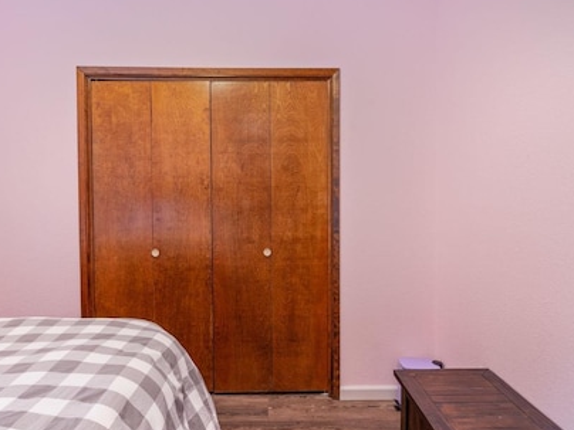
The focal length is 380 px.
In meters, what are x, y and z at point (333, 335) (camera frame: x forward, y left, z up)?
(2.42, -0.29, -0.75)

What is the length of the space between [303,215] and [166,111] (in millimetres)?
1066

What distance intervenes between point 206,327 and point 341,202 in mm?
1158

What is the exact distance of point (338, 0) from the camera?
2269 millimetres

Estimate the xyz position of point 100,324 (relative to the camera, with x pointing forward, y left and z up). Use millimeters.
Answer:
(1525, 758, -439)

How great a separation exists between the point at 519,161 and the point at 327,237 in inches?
45.0

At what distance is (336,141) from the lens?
2.32 metres

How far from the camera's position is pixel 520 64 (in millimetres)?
1541

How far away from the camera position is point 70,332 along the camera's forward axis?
56.6 inches

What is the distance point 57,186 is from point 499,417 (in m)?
2.53

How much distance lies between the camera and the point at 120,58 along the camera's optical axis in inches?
88.3

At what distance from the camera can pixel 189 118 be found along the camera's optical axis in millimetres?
2290

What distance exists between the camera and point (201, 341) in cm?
240

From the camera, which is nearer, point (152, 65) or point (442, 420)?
point (442, 420)

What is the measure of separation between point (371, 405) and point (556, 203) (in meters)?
1.62

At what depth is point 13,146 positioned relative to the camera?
2.27m

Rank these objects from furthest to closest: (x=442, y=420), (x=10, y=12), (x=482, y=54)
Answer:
(x=10, y=12) → (x=482, y=54) → (x=442, y=420)

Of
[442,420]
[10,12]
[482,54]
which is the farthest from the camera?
[10,12]

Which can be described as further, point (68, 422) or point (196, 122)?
point (196, 122)

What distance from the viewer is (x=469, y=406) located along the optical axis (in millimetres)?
1480

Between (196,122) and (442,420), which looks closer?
(442,420)

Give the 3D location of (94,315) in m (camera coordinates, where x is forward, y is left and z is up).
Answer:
(2.36, 1.21, -0.63)

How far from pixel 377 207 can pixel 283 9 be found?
1.37 metres
